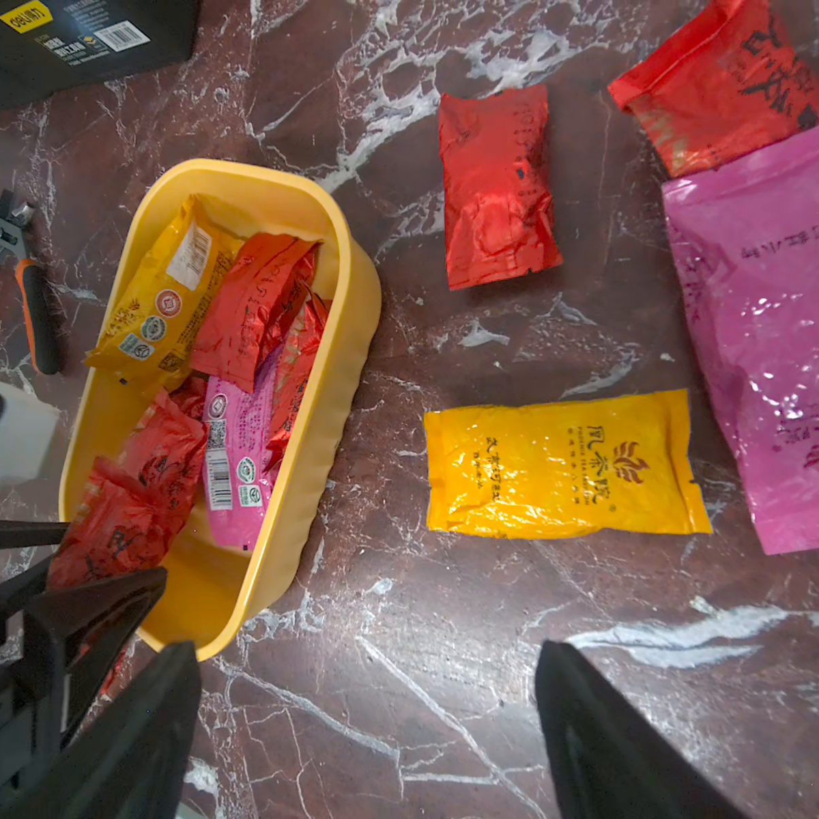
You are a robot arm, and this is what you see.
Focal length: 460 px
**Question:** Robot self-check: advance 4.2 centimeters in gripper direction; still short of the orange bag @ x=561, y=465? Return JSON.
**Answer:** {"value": true}

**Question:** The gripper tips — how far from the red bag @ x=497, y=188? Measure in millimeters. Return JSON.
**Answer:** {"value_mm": 200}

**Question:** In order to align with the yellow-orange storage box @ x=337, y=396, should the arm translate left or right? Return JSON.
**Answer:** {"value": "left"}

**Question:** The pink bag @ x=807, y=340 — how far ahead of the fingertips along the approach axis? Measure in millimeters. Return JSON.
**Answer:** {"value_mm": 90}

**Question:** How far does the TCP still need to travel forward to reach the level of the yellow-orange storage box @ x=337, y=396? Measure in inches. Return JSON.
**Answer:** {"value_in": 6.3}

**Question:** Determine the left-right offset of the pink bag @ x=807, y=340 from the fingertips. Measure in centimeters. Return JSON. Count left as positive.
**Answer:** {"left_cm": -15.3}

